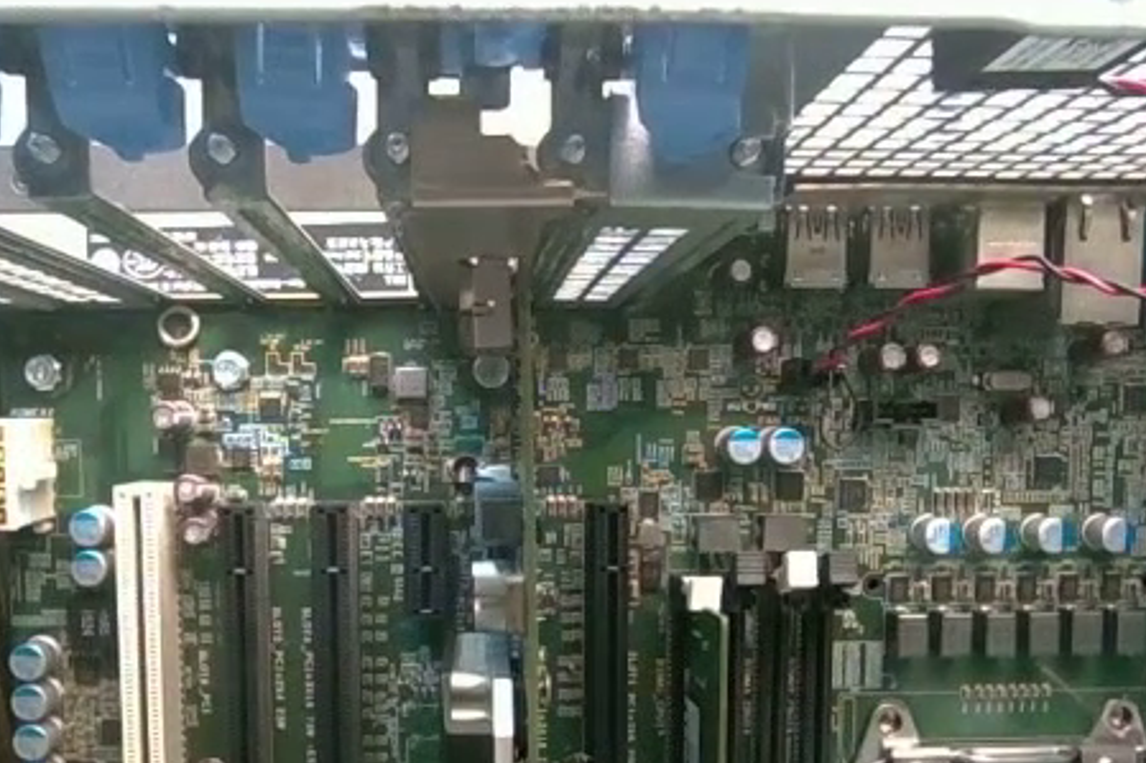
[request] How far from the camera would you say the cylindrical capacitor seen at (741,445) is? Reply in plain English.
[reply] Measured from the camera, the cylindrical capacitor seen at (741,445) is 0.223 m away.
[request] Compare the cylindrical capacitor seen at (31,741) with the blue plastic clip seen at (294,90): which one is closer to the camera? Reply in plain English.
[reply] Of the cylindrical capacitor seen at (31,741) and the blue plastic clip seen at (294,90), the lower depth value goes to the blue plastic clip.
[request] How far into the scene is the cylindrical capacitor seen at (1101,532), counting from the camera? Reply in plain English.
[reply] From the lens, the cylindrical capacitor seen at (1101,532) is about 0.228 m away.
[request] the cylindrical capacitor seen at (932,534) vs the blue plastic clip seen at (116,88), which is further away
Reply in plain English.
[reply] Checking the cylindrical capacitor seen at (932,534) against the blue plastic clip seen at (116,88), the farther from the camera turns out to be the cylindrical capacitor.
